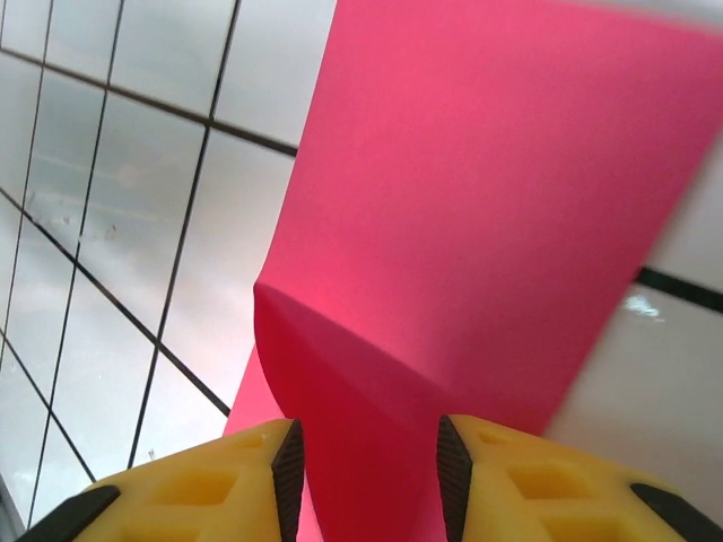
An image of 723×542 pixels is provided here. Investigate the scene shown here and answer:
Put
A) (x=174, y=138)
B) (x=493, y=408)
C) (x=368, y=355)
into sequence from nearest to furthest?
(x=493, y=408)
(x=368, y=355)
(x=174, y=138)

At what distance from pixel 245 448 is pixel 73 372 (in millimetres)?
237

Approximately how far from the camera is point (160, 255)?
201 mm

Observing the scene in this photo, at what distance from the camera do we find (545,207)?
0.101m

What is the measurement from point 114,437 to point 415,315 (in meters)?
0.191

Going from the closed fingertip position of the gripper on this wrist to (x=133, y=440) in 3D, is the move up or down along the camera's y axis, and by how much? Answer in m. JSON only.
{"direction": "down", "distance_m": 0.046}

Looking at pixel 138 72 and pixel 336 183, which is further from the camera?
pixel 138 72

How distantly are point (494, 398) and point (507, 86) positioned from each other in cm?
7.5

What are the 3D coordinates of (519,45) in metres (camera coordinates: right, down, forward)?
(0.037, -0.054, 0.105)

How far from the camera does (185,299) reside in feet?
0.618

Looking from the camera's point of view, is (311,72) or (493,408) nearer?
(493,408)

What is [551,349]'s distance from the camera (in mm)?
100

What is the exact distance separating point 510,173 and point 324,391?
8.4cm

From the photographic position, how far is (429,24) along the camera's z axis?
0.119m

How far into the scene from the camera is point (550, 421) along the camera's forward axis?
0.329ft

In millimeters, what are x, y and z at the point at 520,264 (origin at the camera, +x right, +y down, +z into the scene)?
(37, -3, 105)

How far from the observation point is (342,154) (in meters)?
0.137

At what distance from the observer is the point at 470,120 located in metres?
0.112

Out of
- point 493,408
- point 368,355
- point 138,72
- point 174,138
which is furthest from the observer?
point 138,72

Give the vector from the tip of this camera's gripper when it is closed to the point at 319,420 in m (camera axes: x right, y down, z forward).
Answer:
(-0.015, 0.012, 0.049)

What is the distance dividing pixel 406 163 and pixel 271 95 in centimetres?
6.4

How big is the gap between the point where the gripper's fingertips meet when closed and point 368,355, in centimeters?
3.9

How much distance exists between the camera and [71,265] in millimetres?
260

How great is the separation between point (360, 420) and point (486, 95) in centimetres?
9.5

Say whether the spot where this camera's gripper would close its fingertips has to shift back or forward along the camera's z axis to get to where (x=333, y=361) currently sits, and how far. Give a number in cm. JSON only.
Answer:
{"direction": "forward", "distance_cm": 4.5}

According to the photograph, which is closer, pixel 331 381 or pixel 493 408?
pixel 493 408

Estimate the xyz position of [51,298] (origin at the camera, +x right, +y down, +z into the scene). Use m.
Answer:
(-0.196, 0.014, 0.279)
